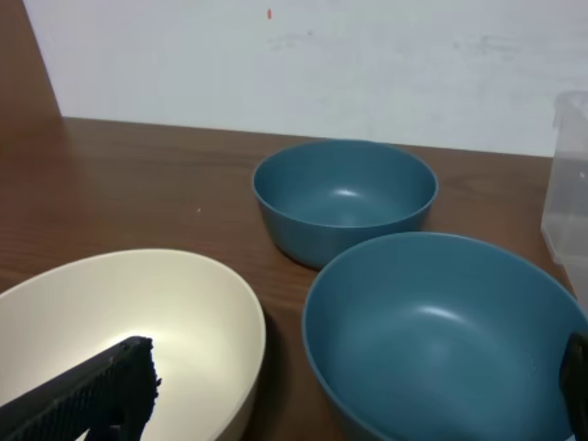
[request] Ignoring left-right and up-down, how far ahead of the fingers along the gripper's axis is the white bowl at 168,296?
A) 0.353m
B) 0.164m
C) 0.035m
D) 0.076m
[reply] B)
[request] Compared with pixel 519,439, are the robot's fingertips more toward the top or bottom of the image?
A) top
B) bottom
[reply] A)
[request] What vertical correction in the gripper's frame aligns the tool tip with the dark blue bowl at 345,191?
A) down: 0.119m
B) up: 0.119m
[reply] A)
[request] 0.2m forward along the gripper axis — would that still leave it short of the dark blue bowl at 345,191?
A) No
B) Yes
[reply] B)
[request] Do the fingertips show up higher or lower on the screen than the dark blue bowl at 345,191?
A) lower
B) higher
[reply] A)
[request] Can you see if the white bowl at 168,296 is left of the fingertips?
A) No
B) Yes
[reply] B)
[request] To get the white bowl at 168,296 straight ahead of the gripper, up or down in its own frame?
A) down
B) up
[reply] A)
